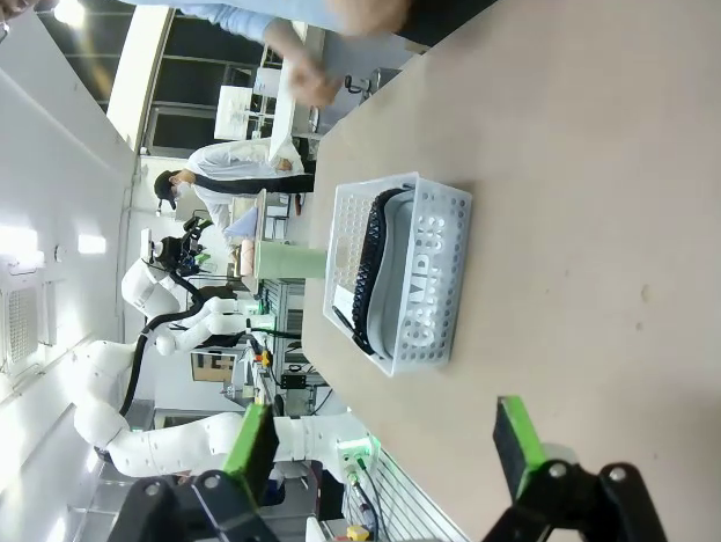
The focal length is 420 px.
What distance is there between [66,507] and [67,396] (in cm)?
98.5

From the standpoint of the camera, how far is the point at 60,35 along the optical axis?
411.5cm

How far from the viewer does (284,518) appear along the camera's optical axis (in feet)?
9.00

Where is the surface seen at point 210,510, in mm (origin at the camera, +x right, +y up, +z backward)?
(-40, -63, -94)

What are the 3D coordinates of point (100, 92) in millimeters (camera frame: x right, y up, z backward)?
(-3470, 2409, -4490)

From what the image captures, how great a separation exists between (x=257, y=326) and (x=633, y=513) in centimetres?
219.0

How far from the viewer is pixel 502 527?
8.7 cm

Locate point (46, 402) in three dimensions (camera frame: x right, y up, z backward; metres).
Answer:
(-2.424, -0.993, -2.478)

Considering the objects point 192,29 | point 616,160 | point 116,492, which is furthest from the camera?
point 192,29

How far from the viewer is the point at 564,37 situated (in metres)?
0.30

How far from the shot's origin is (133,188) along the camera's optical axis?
466.4 centimetres

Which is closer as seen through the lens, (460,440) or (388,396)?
(460,440)

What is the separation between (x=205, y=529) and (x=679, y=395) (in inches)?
10.41

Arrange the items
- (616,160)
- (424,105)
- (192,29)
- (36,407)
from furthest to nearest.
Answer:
(192,29)
(36,407)
(424,105)
(616,160)

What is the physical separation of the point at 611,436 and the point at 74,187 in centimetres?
407.8

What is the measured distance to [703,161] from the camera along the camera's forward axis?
0.19 meters

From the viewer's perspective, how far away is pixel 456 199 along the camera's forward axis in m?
0.43

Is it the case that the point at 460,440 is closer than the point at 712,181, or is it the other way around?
the point at 712,181

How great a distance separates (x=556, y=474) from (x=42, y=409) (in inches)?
136.69

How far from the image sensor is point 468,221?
441 millimetres

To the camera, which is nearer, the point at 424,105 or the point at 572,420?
the point at 572,420

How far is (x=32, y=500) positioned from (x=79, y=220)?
2.51 meters

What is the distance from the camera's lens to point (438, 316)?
44.7 cm
